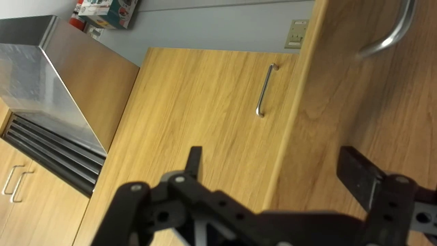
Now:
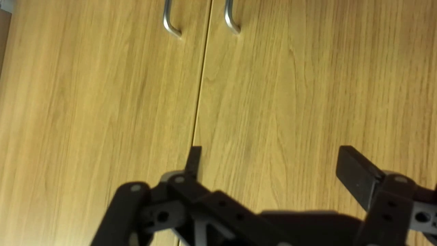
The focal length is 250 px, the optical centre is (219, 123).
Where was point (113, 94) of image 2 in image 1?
[210, 142]
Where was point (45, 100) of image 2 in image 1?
[158, 134]
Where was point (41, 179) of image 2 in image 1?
hidden
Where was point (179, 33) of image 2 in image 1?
[262, 116]
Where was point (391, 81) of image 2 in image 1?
hidden
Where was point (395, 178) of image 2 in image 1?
on the gripper
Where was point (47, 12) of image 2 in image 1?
[169, 75]
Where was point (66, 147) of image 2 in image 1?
[170, 169]
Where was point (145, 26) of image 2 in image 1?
[239, 104]
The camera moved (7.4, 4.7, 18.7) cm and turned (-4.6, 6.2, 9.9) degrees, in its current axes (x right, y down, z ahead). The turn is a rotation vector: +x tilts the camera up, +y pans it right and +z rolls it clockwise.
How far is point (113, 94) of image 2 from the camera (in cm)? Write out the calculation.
Match in image 1: (210, 142)
Lens distortion: small
With the camera's turn undone = (210, 142) rotated by (4.6, -6.2, -9.9) degrees = (185, 126)
Parallax in x = 185 - 113 = 72 px
Pixels from centre = 185 - 219 = -34 px
Depth = (focal length * move right - pixels from centre * move ahead) / parallax = (250 * 7.4 - (-34) * 18.7) / 72 = (1850 - (-635.8)) / 72 = 2485.8 / 72 = 34.5 cm
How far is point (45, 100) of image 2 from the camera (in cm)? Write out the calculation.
Match in image 1: (158, 134)
Lens distortion: small
With the camera's turn undone = (158, 134) rotated by (4.6, -6.2, -9.9) degrees = (130, 127)
Parallax in x = 130 - 45 = 85 px
Pixels from centre = 130 - 219 = -89 px
Depth = (focal length * move right - pixels from centre * move ahead) / parallax = (250 * 7.4 - (-89) * 18.7) / 85 = (1850 - (-1664.3)) / 85 = 3514.3 / 85 = 41.3 cm
